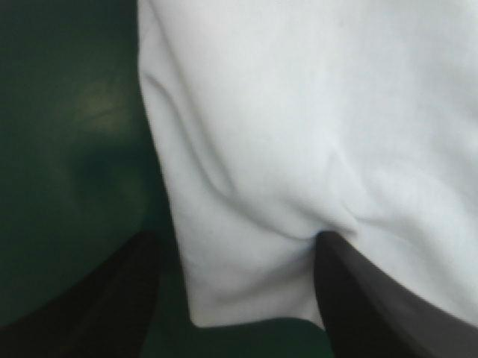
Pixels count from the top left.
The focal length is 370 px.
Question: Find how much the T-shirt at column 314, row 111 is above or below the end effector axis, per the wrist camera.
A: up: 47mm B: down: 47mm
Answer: A: up: 47mm

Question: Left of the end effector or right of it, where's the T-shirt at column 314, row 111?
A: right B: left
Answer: A: right

